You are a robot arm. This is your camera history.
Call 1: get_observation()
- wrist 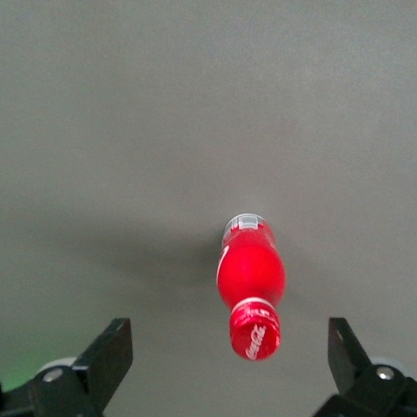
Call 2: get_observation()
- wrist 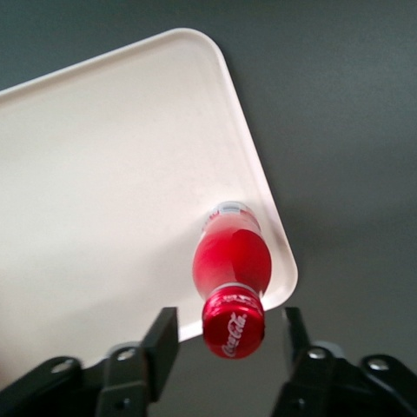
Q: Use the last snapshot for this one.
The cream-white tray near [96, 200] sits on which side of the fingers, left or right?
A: left
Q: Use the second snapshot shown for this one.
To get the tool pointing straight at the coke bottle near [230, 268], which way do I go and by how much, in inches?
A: 0.0 in to the right and 0.7 in up
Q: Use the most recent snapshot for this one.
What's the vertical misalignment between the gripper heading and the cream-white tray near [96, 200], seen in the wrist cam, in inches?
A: 1.6 in up
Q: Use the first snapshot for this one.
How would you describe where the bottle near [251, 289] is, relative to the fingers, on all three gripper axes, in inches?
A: 0.5 in to the right, 0.1 in up and 1.5 in forward
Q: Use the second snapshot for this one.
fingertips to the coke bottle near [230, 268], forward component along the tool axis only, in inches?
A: about 1.1 in
